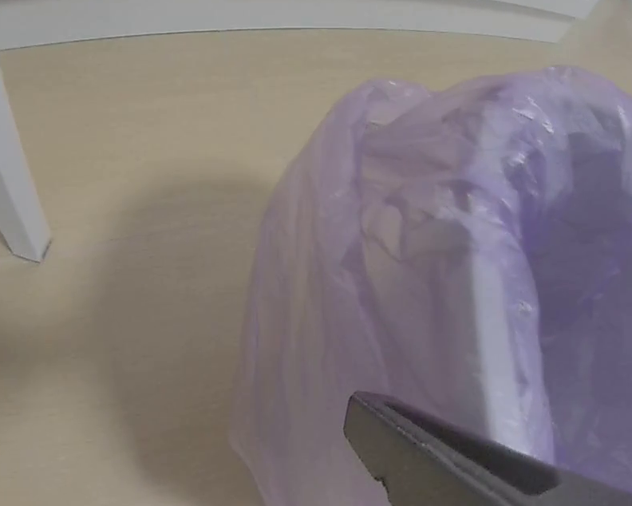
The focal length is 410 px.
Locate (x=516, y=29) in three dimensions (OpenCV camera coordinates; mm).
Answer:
(408, -396, 730)

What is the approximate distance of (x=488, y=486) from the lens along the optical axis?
0.07 metres

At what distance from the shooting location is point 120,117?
1.155 feet

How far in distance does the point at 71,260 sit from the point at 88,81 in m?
0.21

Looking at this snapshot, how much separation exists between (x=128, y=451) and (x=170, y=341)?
84 mm

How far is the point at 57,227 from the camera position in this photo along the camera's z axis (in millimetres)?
285

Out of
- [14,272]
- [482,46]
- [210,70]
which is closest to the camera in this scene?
[14,272]

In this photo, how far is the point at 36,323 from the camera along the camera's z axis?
251mm

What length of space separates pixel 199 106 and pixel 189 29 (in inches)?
5.00

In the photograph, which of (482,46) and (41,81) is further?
(482,46)

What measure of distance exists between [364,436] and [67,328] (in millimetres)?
245

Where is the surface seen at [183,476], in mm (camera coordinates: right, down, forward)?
(-79, 154, 258)

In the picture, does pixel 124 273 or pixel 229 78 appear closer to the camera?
pixel 124 273

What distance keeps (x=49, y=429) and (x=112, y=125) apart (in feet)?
0.90

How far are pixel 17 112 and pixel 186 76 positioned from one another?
185 millimetres

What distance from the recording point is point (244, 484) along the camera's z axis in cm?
27.3

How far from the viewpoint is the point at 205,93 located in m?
0.41

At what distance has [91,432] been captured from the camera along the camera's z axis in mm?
241

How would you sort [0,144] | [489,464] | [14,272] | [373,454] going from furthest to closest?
[14,272] → [0,144] → [373,454] → [489,464]

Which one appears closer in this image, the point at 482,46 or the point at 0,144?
the point at 0,144

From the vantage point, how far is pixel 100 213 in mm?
306

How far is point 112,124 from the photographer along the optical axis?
0.34 metres

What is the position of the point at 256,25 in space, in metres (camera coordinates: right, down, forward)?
(-0.060, -0.285, 0.477)
